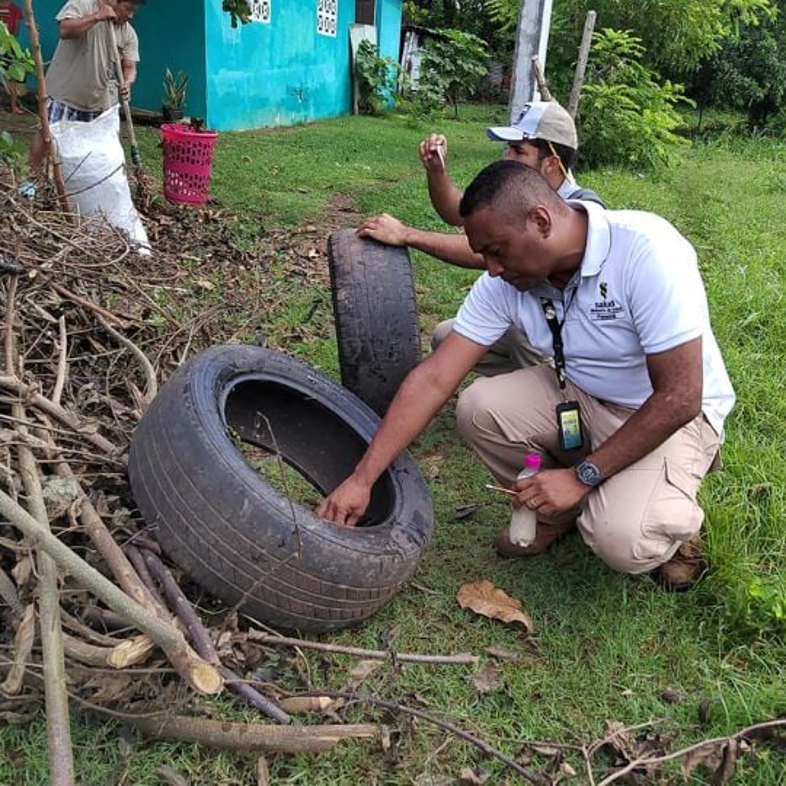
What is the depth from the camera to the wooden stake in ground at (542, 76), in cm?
659.8
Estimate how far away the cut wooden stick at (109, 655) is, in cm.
193.1
